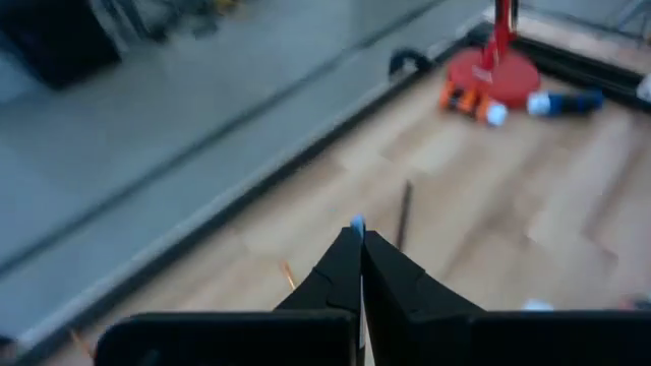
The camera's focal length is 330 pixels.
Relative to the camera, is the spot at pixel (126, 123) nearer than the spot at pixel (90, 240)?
Nope.
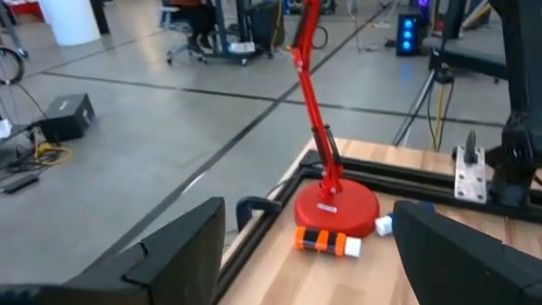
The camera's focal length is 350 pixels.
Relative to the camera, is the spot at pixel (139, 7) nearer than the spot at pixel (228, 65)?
Nope.
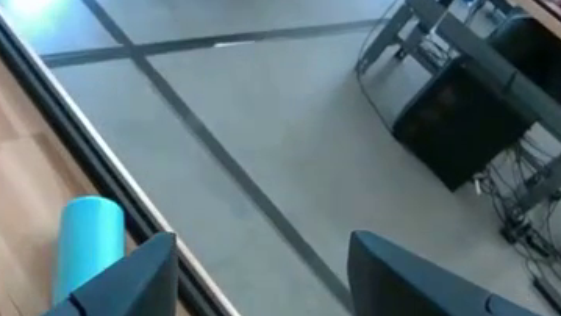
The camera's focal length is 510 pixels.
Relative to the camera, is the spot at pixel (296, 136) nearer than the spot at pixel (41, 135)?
Nope.
